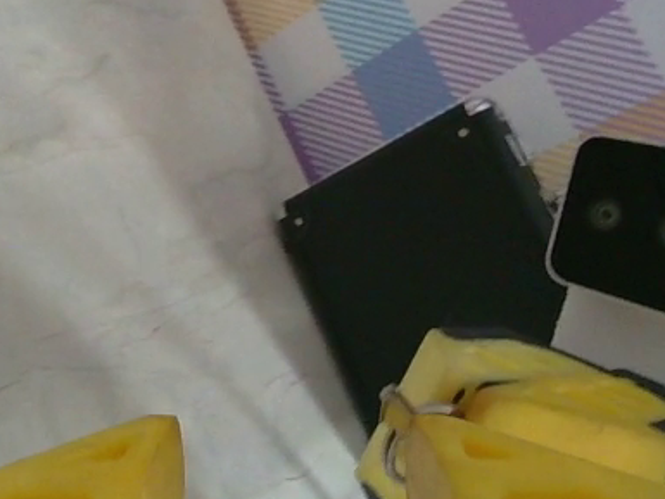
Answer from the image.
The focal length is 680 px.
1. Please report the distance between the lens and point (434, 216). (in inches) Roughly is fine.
21 inches.
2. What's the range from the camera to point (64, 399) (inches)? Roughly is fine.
14 inches.
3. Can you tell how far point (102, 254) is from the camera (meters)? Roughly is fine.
0.42 meters.
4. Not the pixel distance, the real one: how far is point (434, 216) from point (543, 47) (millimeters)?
255 millimeters.
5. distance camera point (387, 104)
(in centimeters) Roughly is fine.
74 centimeters.
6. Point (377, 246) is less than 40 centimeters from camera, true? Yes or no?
No.
